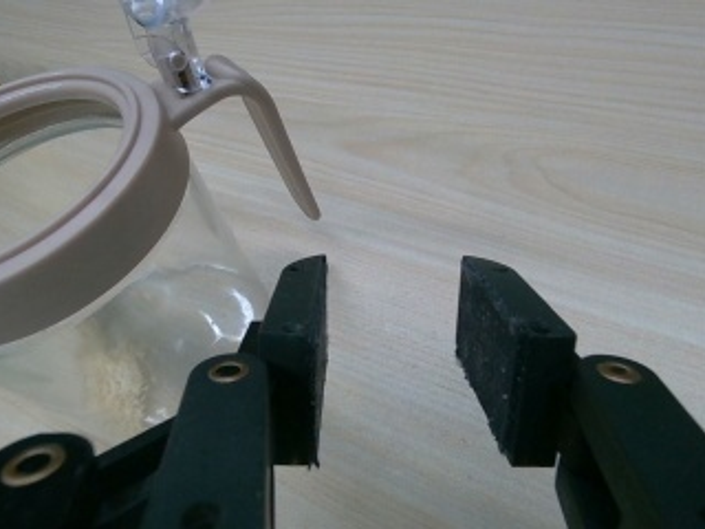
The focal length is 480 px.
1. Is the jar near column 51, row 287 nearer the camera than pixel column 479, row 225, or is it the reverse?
the jar near column 51, row 287
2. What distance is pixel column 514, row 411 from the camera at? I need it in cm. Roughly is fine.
about 8 cm
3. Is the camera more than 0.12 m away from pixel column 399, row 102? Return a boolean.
true
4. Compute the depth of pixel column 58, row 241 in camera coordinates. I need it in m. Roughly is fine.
about 0.09 m
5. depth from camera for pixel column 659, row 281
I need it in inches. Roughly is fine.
about 7 in
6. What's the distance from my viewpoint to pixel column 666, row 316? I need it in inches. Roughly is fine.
about 6 in
